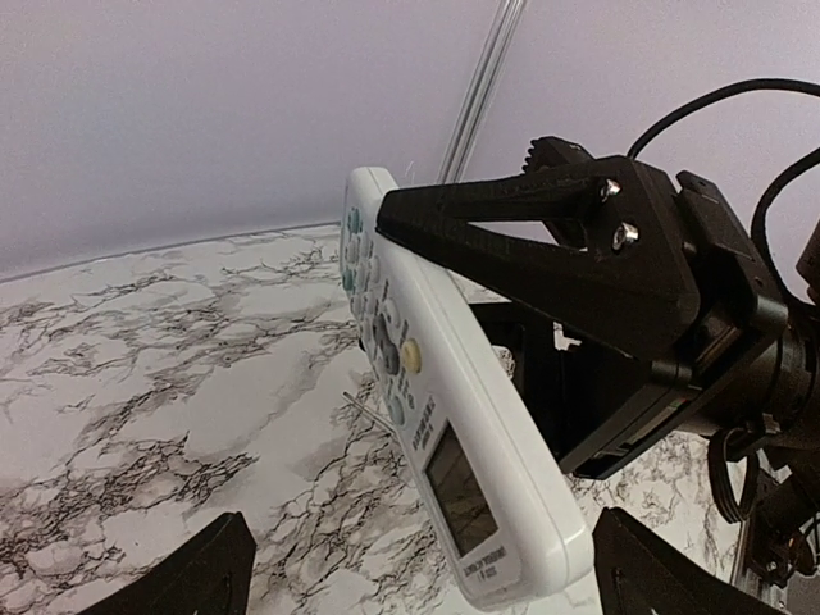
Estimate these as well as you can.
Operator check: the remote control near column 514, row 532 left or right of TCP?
Right
